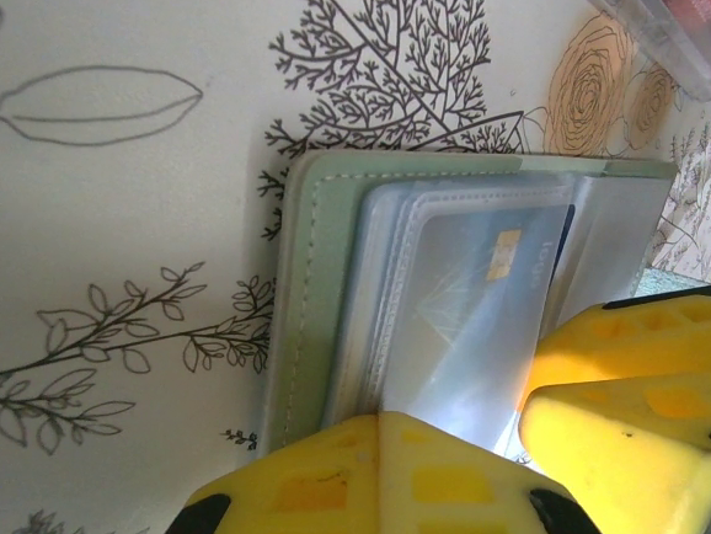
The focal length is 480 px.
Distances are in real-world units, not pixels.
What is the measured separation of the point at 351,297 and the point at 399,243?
1.2 cm

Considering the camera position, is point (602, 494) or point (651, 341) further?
point (651, 341)

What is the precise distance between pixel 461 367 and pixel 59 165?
84 mm

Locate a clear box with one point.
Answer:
(687, 21)

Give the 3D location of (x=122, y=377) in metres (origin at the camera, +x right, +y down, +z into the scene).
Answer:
(-0.032, 0.015, 0.067)

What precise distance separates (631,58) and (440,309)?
0.303ft

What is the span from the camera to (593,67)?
11.4 centimetres

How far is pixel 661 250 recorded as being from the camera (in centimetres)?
20.7

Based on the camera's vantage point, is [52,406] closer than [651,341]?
Yes

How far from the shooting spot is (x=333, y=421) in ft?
0.29

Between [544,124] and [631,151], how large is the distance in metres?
0.06

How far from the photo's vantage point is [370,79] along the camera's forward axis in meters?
0.07

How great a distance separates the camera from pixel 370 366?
0.09 m

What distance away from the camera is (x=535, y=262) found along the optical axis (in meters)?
0.11

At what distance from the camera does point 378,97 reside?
0.252 ft

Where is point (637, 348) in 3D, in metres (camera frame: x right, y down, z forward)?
(0.071, 0.021, 0.117)

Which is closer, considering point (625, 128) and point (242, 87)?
point (242, 87)

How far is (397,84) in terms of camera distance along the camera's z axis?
0.08 m

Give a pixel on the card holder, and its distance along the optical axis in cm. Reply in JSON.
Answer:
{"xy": [300, 288], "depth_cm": 7.4}
